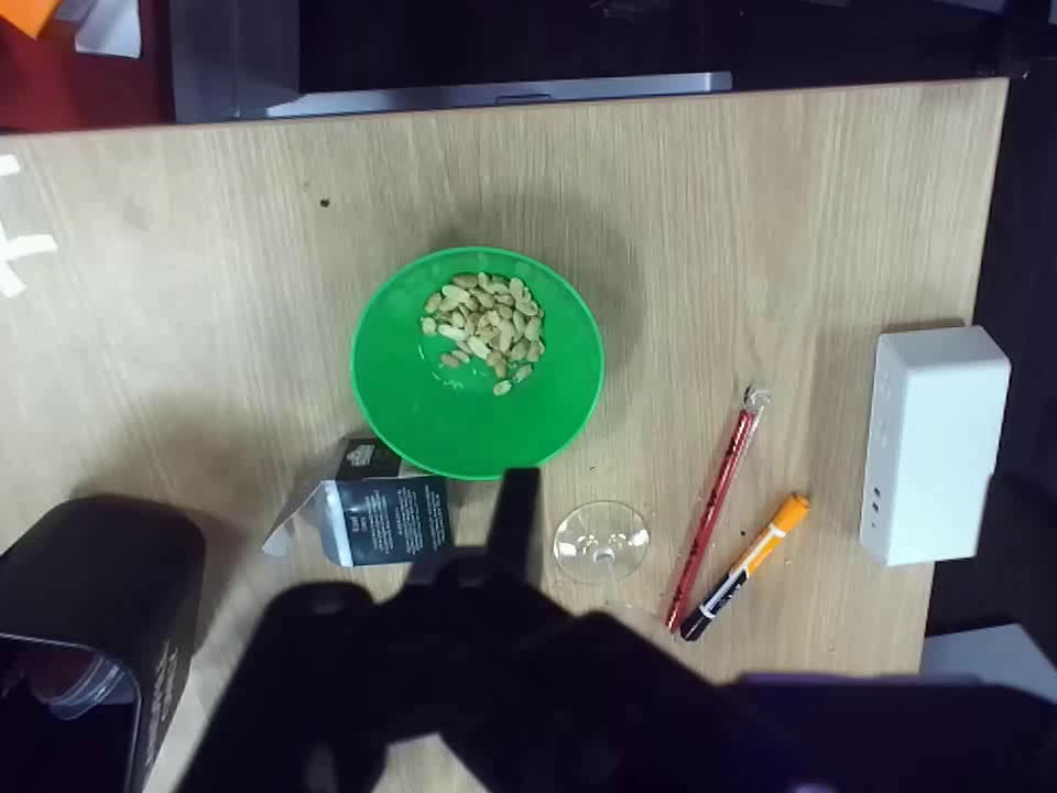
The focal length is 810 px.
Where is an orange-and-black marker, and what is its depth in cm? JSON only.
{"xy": [745, 566], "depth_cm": 68.0}
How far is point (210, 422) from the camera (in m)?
0.562
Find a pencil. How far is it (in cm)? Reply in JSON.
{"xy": [709, 516], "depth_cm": 66.2}
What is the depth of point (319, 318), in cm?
54.5
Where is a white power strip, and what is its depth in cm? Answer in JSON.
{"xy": [940, 447], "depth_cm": 58.9}
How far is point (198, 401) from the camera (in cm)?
55.5
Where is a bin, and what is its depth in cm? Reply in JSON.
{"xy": [121, 550], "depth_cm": 51.3}
